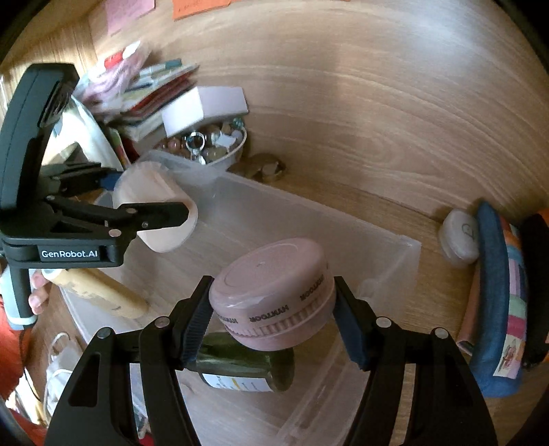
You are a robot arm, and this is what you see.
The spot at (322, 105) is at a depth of 183 mm.
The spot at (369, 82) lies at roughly 143 mm from the camera.
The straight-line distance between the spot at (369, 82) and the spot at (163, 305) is 278 mm.
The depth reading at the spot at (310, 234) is 153 mm.
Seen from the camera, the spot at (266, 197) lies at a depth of 146 mm.
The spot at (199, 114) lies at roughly 172 mm from the camera.
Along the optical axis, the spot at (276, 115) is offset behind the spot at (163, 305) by 47 mm.
